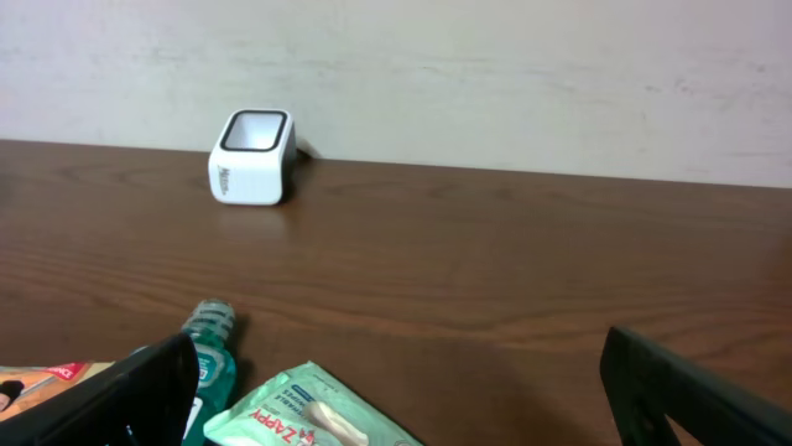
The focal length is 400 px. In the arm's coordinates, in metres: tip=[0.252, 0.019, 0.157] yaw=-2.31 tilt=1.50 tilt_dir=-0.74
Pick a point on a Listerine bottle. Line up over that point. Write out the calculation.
Listerine bottle: pixel (207, 326)
Where the gripper would land: below the image
Offset right in the image ≈ -0.131 m
Offset up in the image ≈ 0.144 m
Image right, in the arm's axes = (cos(yaw), sin(yaw)) = (cos(-2.31), sin(-2.31)) = (-0.674, -0.739)
Image up, in the arm's axes = (-sin(yaw), cos(yaw)) = (0.739, -0.674)
Move = offset right * image right + offset up * image up = -0.131 * (-0.674, -0.739) + 0.144 * (0.739, -0.674) = (0.195, 0.000) m
Target = tip + move = (0.252, 0.019) + (0.195, 0.000) = (0.447, 0.019) m
Length of the move = sqrt(0.195^2 + 0.000^2) = 0.195 m
Lined up already (within 0.02 m)? 0.195 >= 0.02, so no
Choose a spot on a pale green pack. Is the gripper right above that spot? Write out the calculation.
Pale green pack: pixel (265, 421)
Where the gripper would land: below the image
Offset right in the image ≈ -0.069 m
Offset up in the image ≈ 0.070 m
Image right, in the arm's axes = (cos(yaw), sin(yaw)) = (cos(-2.31), sin(-2.31)) = (-0.674, -0.739)
Image up, in the arm's axes = (-sin(yaw), cos(yaw)) = (0.739, -0.674)
Move = offset right * image right + offset up * image up = -0.069 * (-0.674, -0.739) + 0.070 * (0.739, -0.674) = (0.098, 0.004) m
Target = tip + move = (0.252, 0.019) + (0.098, 0.004) = (0.350, 0.023) m
Length of the move = sqrt(0.098^2 + 0.004^2) = 0.098 m
Lined up (within 0.02 m)? 0.098 >= 0.02, so no
